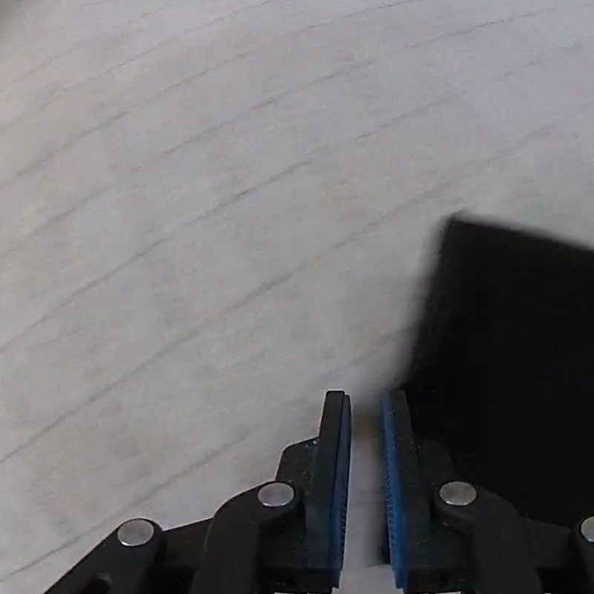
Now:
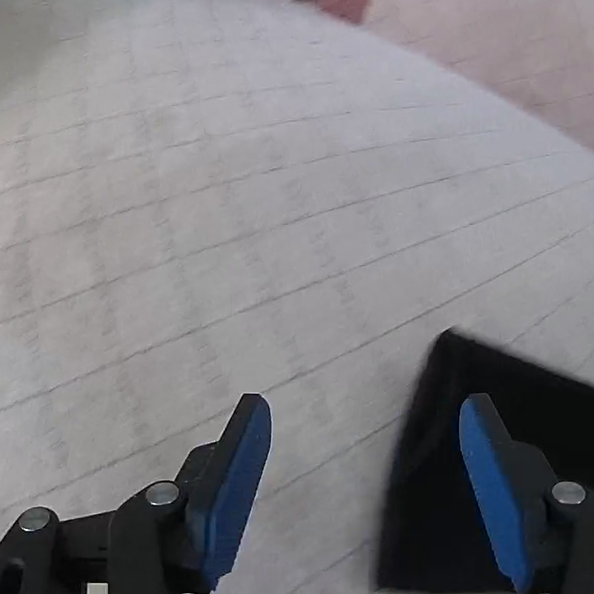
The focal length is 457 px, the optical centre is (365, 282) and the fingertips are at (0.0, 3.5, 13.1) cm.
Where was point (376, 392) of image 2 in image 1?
[377, 294]
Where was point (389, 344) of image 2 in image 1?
[393, 230]
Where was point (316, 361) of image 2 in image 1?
[295, 263]
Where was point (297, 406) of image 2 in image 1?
[269, 324]
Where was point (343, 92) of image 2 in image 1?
out of view
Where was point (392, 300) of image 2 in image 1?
[396, 176]
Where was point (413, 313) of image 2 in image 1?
[425, 188]
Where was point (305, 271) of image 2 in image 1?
[279, 158]
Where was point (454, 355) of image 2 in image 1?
[471, 246]
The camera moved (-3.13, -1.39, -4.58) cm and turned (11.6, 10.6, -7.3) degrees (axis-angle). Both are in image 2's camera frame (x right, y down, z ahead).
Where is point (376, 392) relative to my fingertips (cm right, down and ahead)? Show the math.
In image 1: (377, 294)
Lens distortion: small
With the camera's turn undone = (377, 294) rotated by (-11.6, -10.6, 7.3) degrees = (283, 385)
Parallax in x = 283 − 376 = -93 px
Pixels from centre = 283 − 365 = -82 px
Depth = (focal length × move right − pixels from centre × move ahead) ÷ parallax = (457 × (-3.13) − (-82) × (-4.58)) ÷ (-93) = (-1430.41 − 375.56) ÷ (-93) = -1805.97 ÷ (-93) = 19.4 cm
Right of the camera = (x − centre x) × depth ÷ focal length = (376 − 365) × 19.4 ÷ 457 = 0.5 cm
Down from the camera = (y − centre y) × depth ÷ focal length = (392 − 282) × 19.4 ÷ 457 = 4.7 cm
Offset = (right, down, depth) − fingertips = (0.5, 4.7, 19.4) − (0.0, 3.5, 13.1) = (0.5, 1.2, 6.3) cm
Would the fingertips close on that exact spot? no
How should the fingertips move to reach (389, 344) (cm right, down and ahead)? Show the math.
In image 1: (393, 230)
Lens distortion: small
With the camera's turn undone = (393, 230) rotated by (-11.6, -10.6, 7.3) degrees = (309, 321)
Parallax in x = 309 − 389 = -80 px
Pixels from centre = 309 − 365 = -56 px
Depth = (focal length × move right − pixels from centre × move ahead) ÷ parallax = (457 × (-3.13) − (-56) × (-4.58)) ÷ (-80) = (-1430.41 − 256.48) ÷ (-80) = -1686.89 ÷ (-80) = 21.1 cm
Right of the camera = (x − centre x) × depth ÷ focal length = (389 − 365) × 21.1 ÷ 457 = 1.1 cm
Down from the camera = (y − centre y) × depth ÷ focal length = (344 − 282) × 21.1 ÷ 457 = 2.9 cm
Offset = (right, down, depth) − fingertips = (1.1, 2.9, 21.1) − (0.0, 3.5, 13.1) = (1.1, -0.6, 8.0) cm
Would the fingertips close on that exact spot? no
